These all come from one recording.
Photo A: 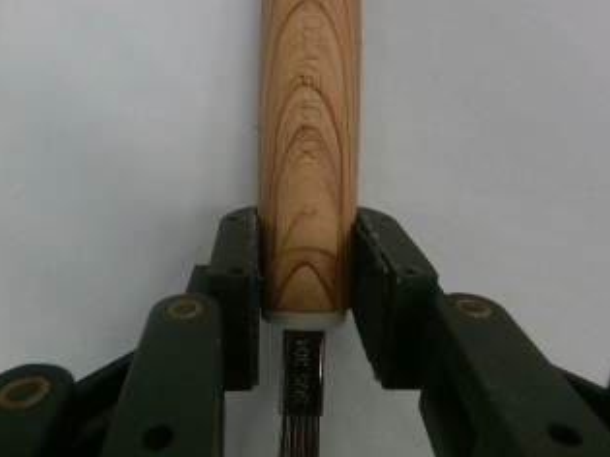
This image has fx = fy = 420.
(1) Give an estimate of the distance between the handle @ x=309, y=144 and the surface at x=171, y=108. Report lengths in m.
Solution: Straight-line distance, the handle @ x=309, y=144 to the surface at x=171, y=108: 0.041 meters.
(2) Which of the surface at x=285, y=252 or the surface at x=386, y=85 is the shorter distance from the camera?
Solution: Depth-wise, of the surface at x=285, y=252 and the surface at x=386, y=85, the nearer is the surface at x=285, y=252.
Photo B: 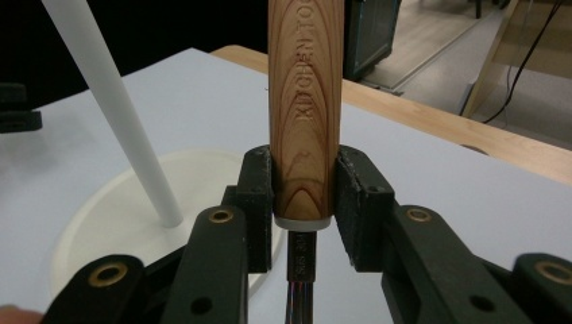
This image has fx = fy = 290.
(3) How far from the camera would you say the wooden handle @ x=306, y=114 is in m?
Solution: The wooden handle @ x=306, y=114 has a depth from the camera of 0.092 meters.
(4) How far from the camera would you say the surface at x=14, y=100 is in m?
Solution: Judging by eye, the surface at x=14, y=100 is 0.388 meters from the camera.
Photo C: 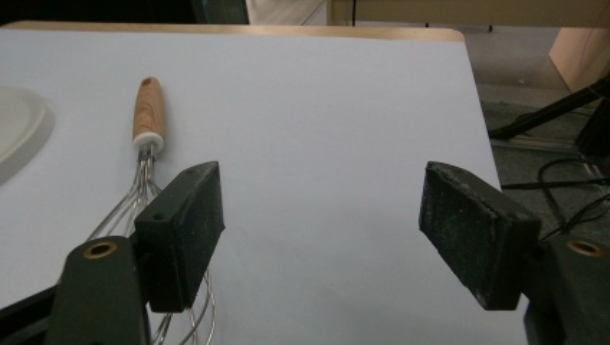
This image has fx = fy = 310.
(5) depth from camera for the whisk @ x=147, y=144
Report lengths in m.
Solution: Along the camera's viewing axis, the whisk @ x=147, y=144 is 0.207 meters out.
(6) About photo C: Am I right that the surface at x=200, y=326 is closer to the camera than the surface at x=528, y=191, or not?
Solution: yes
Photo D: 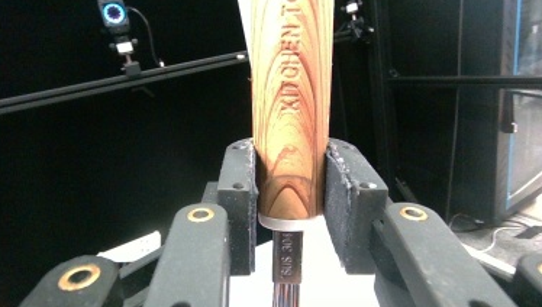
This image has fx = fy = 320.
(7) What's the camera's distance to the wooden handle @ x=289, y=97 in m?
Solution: The distance between the lens and the wooden handle @ x=289, y=97 is 0.097 meters.
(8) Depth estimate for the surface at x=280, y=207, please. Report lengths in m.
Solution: From the viewpoint of this photo, the surface at x=280, y=207 is 0.105 meters away.
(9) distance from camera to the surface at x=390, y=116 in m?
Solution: The surface at x=390, y=116 is at a depth of 1.486 meters.
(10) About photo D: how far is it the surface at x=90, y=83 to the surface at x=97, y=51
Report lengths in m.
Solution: The vector from the surface at x=90, y=83 to the surface at x=97, y=51 has a length of 0.112 meters.
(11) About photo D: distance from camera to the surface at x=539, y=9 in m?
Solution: The image puts the surface at x=539, y=9 at a depth of 1.277 meters.
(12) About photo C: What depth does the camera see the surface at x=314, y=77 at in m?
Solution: The surface at x=314, y=77 lies at roughly 0.288 meters from the camera.
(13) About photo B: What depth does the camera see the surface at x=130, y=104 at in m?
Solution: Judging by eye, the surface at x=130, y=104 is 0.195 meters from the camera.
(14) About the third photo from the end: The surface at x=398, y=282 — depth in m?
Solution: The surface at x=398, y=282 appears at a camera distance of 0.072 meters.
